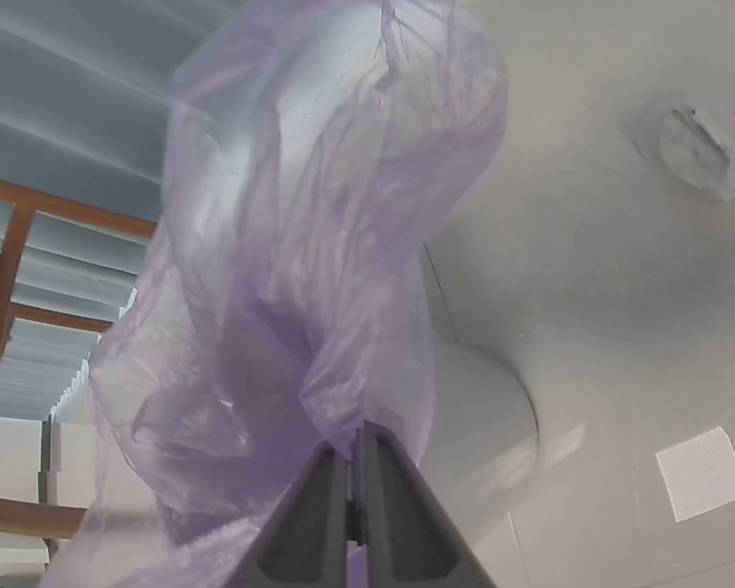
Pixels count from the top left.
range to point [32, 287] (centimeters): 88.5
measured depth of point [106, 261] (centimeters): 86.2
point [87, 208] depth (from camera) (centimeters): 44.7
distance point [57, 208] to point [616, 162] (centimeters): 68.3
point [616, 162]-point [57, 208] closer to camera: point [616, 162]
camera-to-point [104, 20] distance (centimeters): 39.5
range to point [583, 286] (centimeters): 30.2
real distance point [106, 261] to point [87, 208] (centimeters): 51.1
